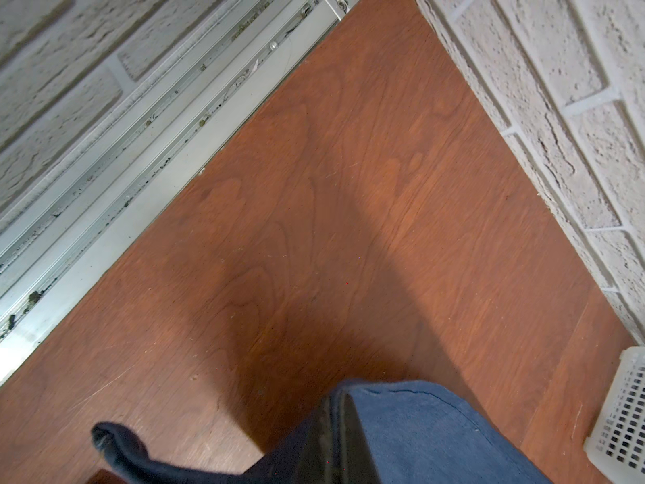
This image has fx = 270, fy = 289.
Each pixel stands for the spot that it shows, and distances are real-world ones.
The segment joining pixel column 567, row 58 and pixel column 300, row 65 has a length of 25.5 cm.
Of the two, pixel column 512, row 337 and pixel column 567, row 58, the farther is pixel column 512, row 337.
Pixel column 554, row 442 has a depth from the camera of 38.8 cm.
The Euclidean distance from pixel column 617, row 53 to pixel column 137, row 165 measures 42.6 cm.
Looking through the camera, pixel column 30, row 402 is about 20.2 cm away.
The z-distance from the camera to pixel column 137, row 165 is 24.4 cm.
Pixel column 300, row 65 lies at roughly 26.6 cm from the camera.
